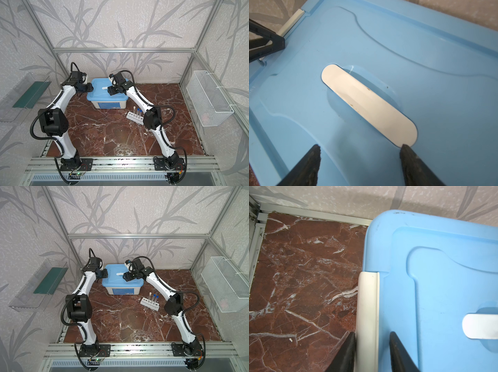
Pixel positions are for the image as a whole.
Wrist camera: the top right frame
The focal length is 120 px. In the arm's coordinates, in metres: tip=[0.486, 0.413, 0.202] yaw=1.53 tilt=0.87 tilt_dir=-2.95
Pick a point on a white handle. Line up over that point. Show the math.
White handle: at (367, 104)
Going straight down, the gripper lands at: (359, 148)
Gap right in the image ≈ 0.009 m
Gap up in the image ≈ 0.034 m
Image right, in the arm's axes = (cos(yaw), sin(yaw)) = (cos(1.53), sin(1.53)) = (0.041, 0.999)
Image up, in the arm's axes = (-sin(yaw), cos(yaw)) = (-0.999, 0.041)
Move = gap right · image right + gap up · image up = 0.009 · (0.041, 0.999) + 0.034 · (-0.999, 0.041) = (-0.034, 0.010) m
Goal = tip + move = (0.486, 0.413) + (-0.034, 0.010) = (0.452, 0.423) m
Distance to move = √((-0.034)² + 0.010²) = 0.035 m
Lined up already (within 0.02 m)? 0.035 ≥ 0.02, so no
